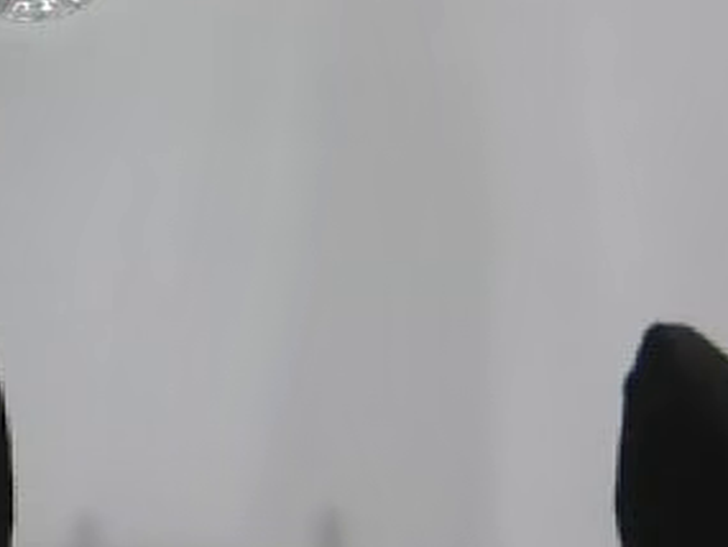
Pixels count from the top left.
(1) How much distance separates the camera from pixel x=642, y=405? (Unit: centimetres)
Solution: Around 11.6 centimetres
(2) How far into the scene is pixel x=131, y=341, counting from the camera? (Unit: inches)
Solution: Around 14.3 inches
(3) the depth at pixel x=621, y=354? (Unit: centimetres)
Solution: Around 37.5 centimetres
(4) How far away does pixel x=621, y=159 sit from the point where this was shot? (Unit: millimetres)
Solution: Around 416 millimetres
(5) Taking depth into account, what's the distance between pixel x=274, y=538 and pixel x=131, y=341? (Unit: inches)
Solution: Around 2.8 inches
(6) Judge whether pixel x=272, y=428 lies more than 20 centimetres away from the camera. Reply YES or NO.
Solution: YES
